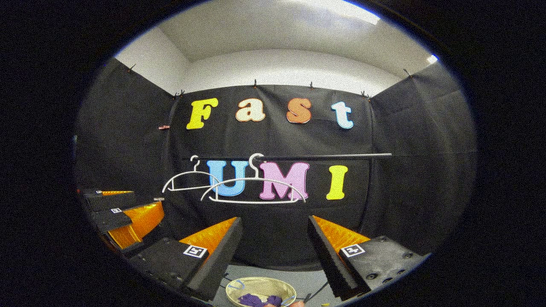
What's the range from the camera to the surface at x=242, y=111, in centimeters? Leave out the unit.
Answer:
102.0
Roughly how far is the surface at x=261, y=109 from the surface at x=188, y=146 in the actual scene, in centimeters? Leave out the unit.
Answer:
70.5
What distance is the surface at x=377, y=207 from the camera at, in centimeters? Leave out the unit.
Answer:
80.0
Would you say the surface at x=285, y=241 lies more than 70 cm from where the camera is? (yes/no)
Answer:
yes
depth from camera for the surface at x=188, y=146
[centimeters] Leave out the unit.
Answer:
98.4
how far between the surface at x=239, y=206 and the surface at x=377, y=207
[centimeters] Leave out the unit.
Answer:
111.1
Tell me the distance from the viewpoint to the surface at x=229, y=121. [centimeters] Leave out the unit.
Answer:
100.6
